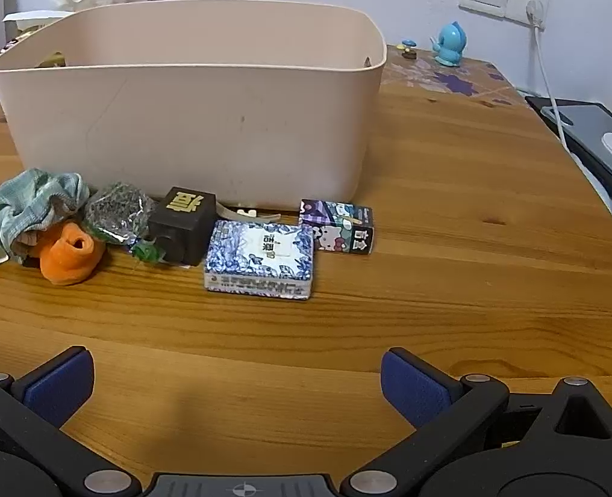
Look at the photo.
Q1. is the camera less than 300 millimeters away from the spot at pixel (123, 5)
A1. Nope

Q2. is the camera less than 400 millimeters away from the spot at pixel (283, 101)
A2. Yep

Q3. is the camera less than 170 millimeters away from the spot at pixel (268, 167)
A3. Nope

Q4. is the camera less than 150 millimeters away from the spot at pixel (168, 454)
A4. Nope

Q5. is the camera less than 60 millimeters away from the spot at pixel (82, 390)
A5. Nope

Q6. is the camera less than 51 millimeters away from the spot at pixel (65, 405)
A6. Nope

